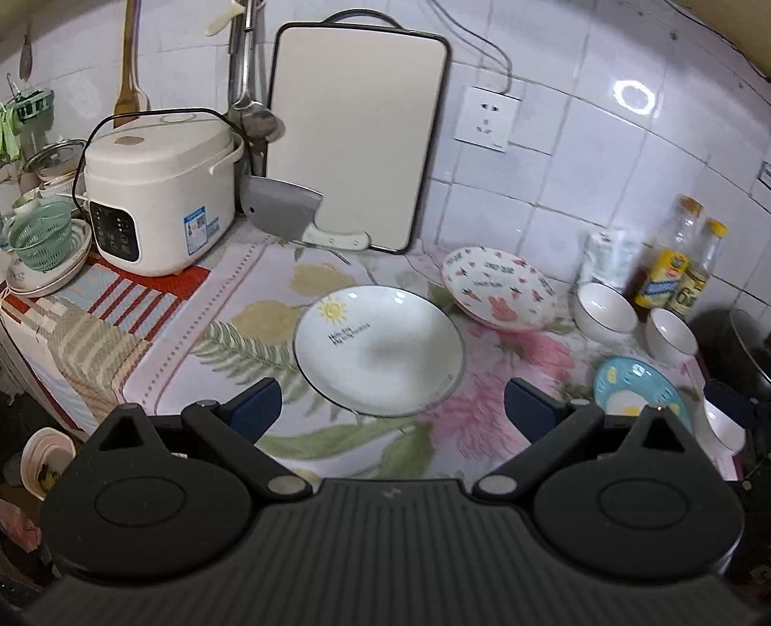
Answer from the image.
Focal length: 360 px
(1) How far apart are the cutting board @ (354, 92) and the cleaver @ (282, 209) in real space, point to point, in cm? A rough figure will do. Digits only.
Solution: 23
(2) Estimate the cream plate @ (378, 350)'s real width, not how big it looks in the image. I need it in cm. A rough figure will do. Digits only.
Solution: 21
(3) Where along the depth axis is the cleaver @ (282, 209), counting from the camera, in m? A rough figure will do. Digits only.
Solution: 0.59
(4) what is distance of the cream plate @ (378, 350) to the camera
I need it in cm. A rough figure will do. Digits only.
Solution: 46
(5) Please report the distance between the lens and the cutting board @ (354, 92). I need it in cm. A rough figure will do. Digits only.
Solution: 48
